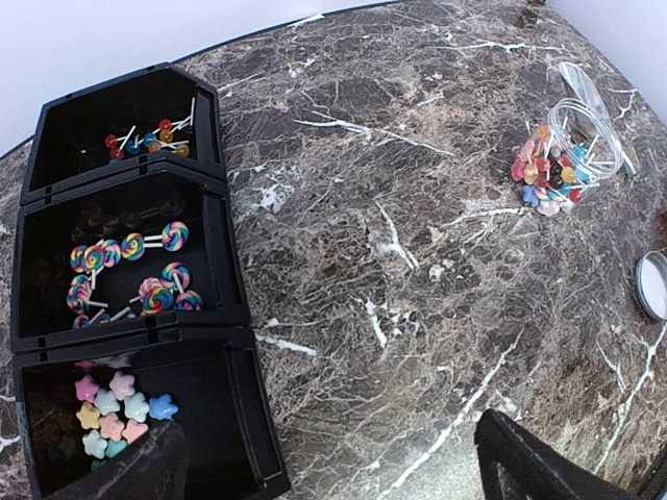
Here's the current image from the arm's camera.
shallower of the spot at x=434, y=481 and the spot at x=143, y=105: The spot at x=434, y=481
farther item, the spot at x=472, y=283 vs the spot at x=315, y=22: The spot at x=315, y=22
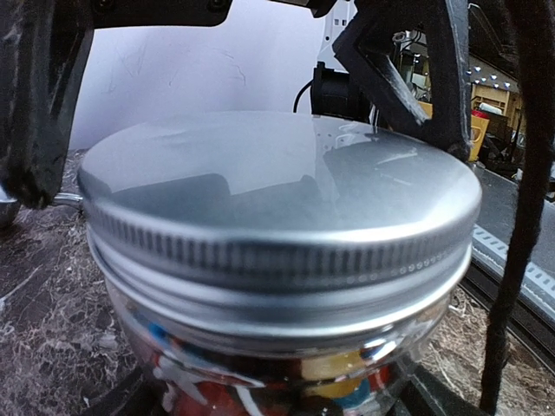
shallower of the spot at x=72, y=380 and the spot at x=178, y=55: The spot at x=72, y=380
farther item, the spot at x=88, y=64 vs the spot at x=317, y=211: The spot at x=88, y=64
